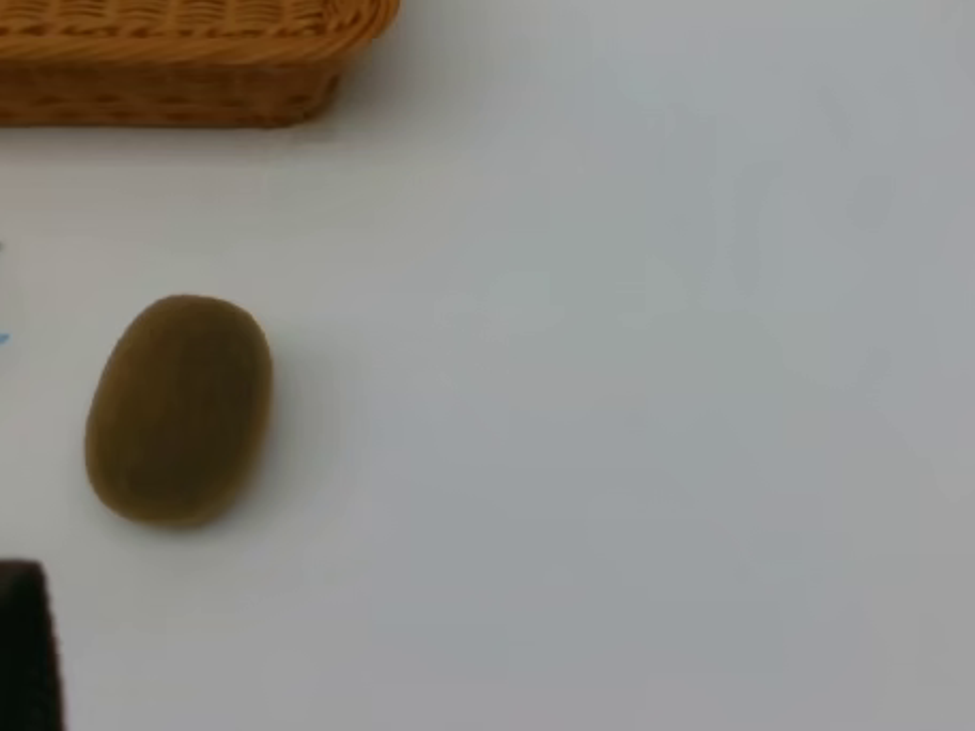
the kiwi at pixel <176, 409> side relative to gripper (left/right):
left
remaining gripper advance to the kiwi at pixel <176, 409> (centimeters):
27
